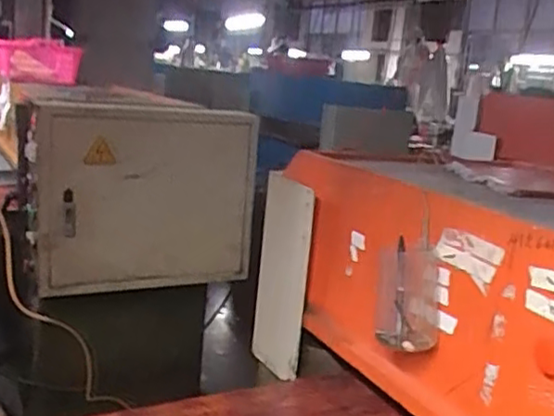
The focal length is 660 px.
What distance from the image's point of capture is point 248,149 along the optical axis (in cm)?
195.4

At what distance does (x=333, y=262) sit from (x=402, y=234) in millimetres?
220

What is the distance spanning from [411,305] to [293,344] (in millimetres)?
340

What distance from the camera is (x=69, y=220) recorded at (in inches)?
68.55

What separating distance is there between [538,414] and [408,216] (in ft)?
0.95

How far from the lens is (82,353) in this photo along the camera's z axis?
1952 millimetres

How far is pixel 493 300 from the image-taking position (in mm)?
703

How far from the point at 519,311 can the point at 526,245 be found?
68 mm

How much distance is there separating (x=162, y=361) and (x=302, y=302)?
112.0cm

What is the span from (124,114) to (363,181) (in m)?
1.02

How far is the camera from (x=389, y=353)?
864mm

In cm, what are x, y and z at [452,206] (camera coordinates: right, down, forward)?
(20.3, -0.2, 75.7)

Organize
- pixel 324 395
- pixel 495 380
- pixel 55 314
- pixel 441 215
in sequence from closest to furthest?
pixel 495 380
pixel 441 215
pixel 324 395
pixel 55 314

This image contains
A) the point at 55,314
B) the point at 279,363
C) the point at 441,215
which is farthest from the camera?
the point at 55,314

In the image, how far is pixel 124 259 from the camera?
1792mm

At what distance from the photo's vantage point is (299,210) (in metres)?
1.08

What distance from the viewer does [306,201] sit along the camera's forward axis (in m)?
1.06

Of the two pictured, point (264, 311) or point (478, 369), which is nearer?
point (478, 369)

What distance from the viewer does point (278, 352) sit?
3.704ft

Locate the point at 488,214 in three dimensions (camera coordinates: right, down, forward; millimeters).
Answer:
(229, 8, 704)

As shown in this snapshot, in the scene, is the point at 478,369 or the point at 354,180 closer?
the point at 478,369

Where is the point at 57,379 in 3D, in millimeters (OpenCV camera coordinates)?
(-627, 491, 1928)

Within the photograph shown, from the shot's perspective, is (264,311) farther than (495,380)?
Yes
